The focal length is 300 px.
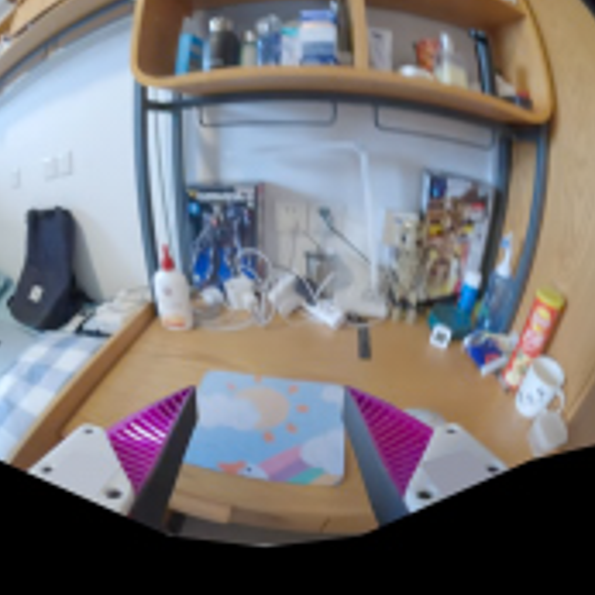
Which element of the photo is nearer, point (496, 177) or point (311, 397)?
point (311, 397)

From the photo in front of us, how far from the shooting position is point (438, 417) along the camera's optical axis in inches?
17.78

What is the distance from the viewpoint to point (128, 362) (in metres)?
0.552

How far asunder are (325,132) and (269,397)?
61.8 centimetres

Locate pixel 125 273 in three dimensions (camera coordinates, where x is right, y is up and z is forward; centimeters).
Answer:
(-60.1, 7.7, 93.4)

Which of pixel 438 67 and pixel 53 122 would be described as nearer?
pixel 438 67

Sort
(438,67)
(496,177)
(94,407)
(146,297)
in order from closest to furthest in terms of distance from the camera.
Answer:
(438,67)
(94,407)
(496,177)
(146,297)

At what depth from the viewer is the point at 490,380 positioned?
21.04 inches

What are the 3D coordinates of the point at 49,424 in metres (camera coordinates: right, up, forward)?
(-0.422, -0.240, 0.352)

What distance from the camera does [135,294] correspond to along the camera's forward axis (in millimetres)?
839

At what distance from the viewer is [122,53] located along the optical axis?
559 millimetres

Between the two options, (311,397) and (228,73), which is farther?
(311,397)

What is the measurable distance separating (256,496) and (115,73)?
1111mm

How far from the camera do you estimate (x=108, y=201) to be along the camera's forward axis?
31.85 inches

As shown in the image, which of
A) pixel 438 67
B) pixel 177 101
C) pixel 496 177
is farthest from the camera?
pixel 496 177

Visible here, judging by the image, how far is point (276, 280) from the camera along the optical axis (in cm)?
85.3

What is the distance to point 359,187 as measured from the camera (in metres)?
0.726

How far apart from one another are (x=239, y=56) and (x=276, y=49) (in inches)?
3.03

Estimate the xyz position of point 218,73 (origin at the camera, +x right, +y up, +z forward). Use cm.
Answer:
(-12.1, 36.7, 38.2)

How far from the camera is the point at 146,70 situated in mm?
387

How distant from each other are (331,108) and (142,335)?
722 mm

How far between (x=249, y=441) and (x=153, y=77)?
64.6 centimetres

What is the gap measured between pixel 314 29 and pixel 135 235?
0.800 m
